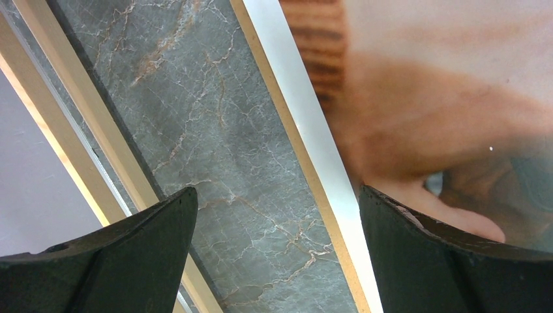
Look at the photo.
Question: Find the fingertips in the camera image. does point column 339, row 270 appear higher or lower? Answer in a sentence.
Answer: Point column 339, row 270 is lower in the camera image.

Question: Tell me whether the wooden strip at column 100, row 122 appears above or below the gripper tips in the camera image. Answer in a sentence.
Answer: The wooden strip at column 100, row 122 appears above the gripper tips in the camera image.

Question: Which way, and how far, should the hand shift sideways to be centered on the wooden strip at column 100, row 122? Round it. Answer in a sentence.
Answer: With respect to the gripper tips, the lateral displacement of the wooden strip at column 100, row 122 is 12 centimeters to the left.

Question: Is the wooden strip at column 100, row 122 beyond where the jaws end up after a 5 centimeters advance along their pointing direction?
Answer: yes

